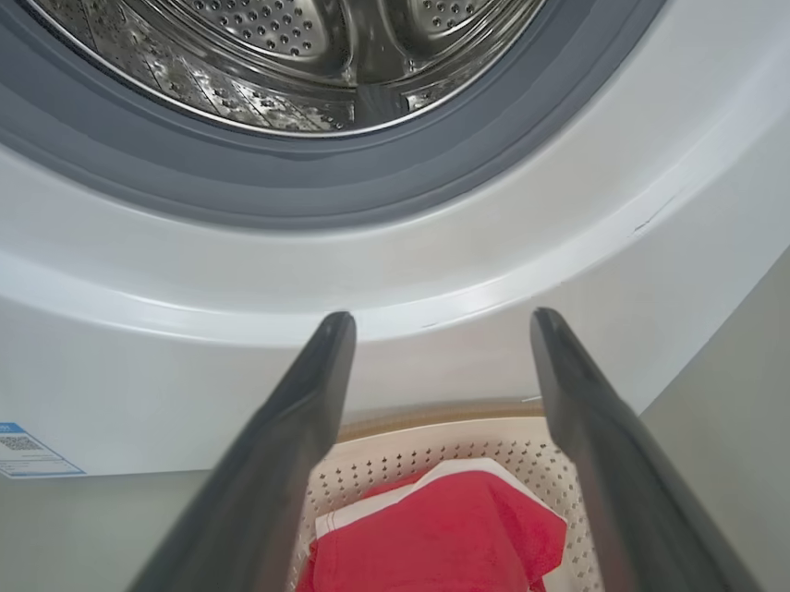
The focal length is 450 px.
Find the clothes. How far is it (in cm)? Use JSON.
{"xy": [443, 527], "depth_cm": 30.6}
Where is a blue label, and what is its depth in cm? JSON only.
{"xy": [4, 448], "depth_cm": 34.1}
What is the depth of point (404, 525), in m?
0.320
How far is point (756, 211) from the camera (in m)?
0.252
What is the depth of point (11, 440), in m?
0.332
